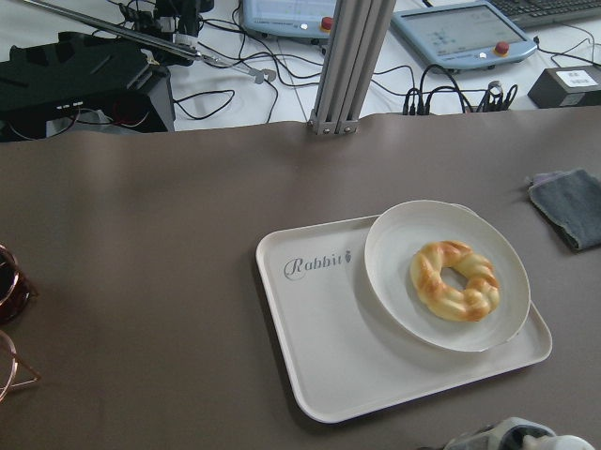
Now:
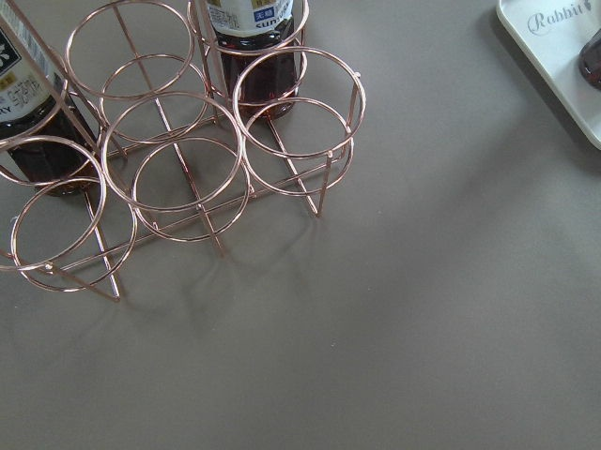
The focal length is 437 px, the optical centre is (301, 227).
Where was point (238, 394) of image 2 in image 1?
out of view
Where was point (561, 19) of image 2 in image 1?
[318, 266]
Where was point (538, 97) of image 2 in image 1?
[267, 343]
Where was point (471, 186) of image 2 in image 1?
[161, 432]
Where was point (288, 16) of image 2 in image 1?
out of view
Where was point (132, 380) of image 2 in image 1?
out of view
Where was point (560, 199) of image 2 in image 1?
out of view
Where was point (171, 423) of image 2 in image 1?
out of view
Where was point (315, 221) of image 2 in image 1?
out of view
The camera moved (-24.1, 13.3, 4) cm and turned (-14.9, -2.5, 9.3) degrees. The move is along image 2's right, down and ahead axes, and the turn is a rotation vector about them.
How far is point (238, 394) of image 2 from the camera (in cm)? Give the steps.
Match in image 1: out of view, so can't triangulate
Depth by eye ≈ 33.2 cm
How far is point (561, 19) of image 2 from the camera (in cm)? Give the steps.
Match in image 1: (318, 266)
Lens distortion: small
With the camera's turn undone = (318, 266) rotated by (14.9, 2.5, -9.3) degrees = (334, 147)
Disparity in x = 334 - 561 = -227 px
Pixels from centre = 334 - 301 = 33 px
Depth = (focal length · move right - pixels from centre · move ahead) / disparity = (437 · (-24.1) - 33 · 4) / (-227) = (-10531.7 - 132) / (-227) = -10663.7 / (-227) = 47.0 cm
